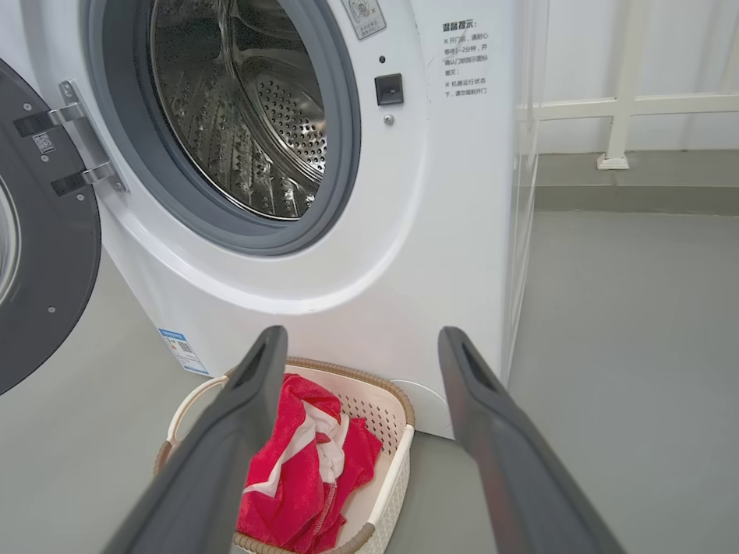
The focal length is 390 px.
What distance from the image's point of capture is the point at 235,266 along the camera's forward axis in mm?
512

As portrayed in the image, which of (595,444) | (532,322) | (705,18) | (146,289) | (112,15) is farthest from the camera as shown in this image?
(705,18)

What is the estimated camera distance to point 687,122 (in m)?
1.021

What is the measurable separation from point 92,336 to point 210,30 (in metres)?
0.797

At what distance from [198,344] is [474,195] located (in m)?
0.541

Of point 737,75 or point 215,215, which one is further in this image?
point 737,75

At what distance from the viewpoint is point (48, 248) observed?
1.444ft

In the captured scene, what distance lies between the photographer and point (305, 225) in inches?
16.30

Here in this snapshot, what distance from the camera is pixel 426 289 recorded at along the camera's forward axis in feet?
1.275

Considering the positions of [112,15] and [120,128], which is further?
[120,128]

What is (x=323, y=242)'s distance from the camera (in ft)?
1.410

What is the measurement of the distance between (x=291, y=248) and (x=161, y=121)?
0.814ft

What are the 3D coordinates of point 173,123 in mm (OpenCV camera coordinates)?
(-265, -208, 501)

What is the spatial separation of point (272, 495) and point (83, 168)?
0.448 m

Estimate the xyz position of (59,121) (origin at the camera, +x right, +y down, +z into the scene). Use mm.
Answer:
(-366, -185, 424)

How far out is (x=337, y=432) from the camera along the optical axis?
19.63 inches

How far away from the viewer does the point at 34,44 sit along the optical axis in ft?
1.293
